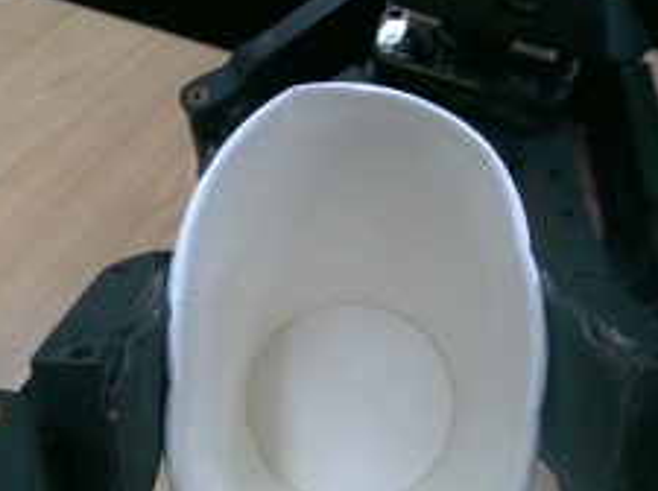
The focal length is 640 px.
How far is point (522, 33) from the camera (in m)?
0.15
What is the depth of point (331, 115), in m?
0.11
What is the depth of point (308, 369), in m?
0.14
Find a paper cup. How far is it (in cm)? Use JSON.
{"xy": [358, 325], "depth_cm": 13.8}
